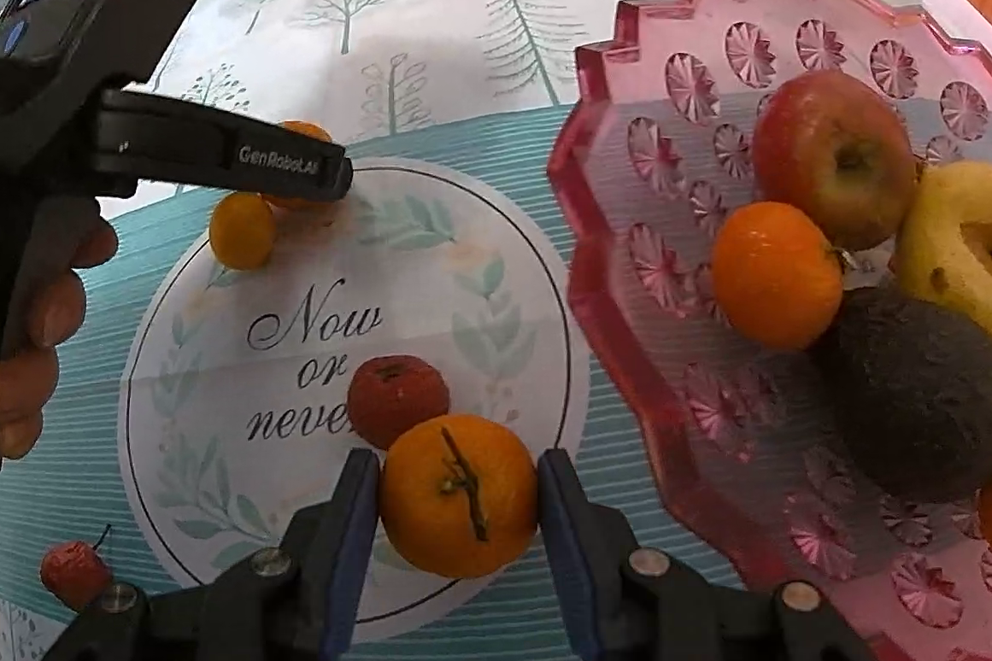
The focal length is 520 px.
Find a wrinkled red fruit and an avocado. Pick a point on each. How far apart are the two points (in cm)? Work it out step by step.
Wrinkled red fruit: pixel (396, 392), depth ≈ 15.6 cm
Avocado: pixel (894, 377), depth ≈ 10.1 cm
Gap across the image ≈ 13.3 cm
Depth gap = 15.6 - 10.1 = 5.5 cm
Total distance = √(gap across the image² + depth gap²) = √(13.3² + 5.5²) = 14.4 cm
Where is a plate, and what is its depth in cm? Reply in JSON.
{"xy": [652, 153], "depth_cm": 15.2}
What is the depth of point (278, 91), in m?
0.281
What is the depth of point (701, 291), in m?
0.144
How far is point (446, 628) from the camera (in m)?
0.146
